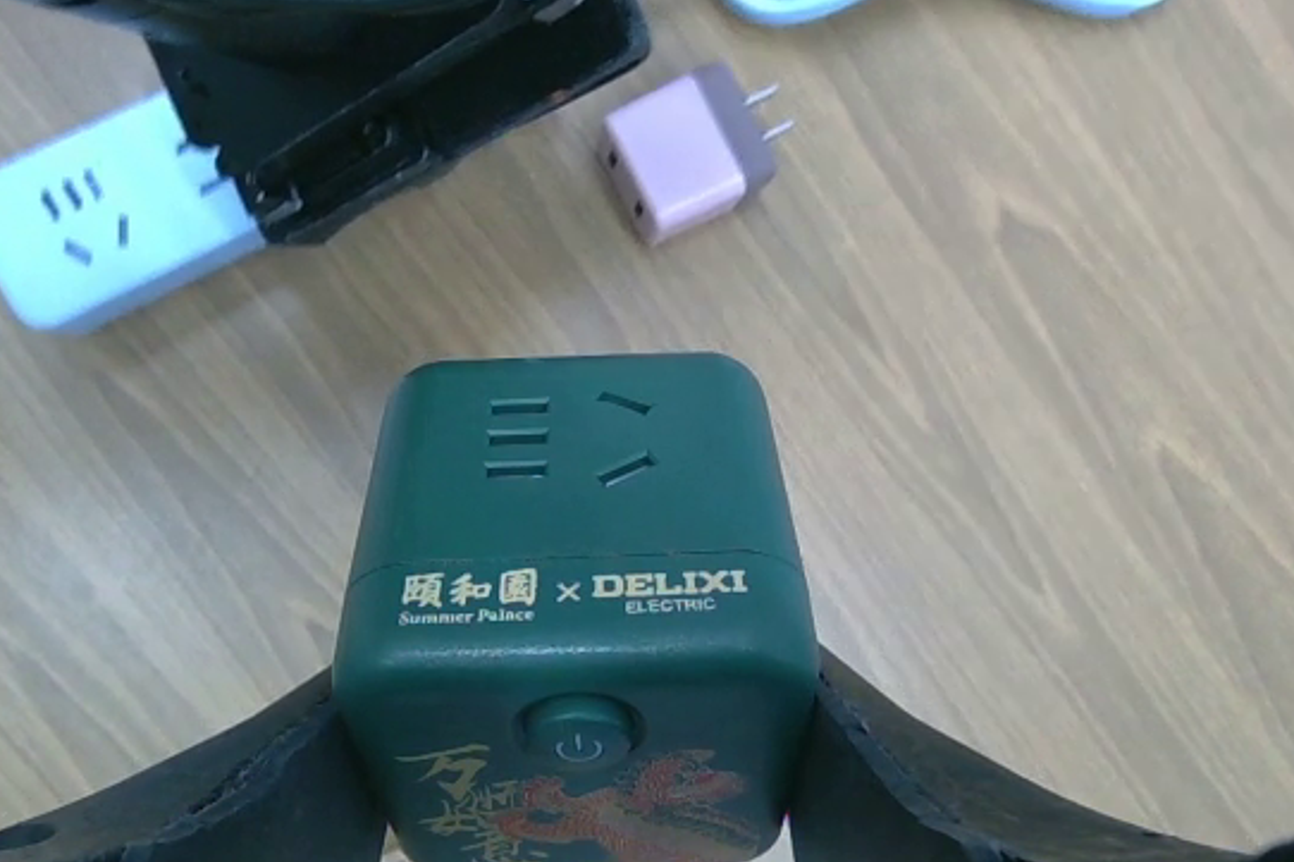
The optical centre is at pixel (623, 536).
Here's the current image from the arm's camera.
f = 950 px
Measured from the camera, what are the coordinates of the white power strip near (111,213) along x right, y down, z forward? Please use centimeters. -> (-14.2, -8.9, 25.8)
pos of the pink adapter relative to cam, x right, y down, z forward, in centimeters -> (1.9, -12.1, 29.3)
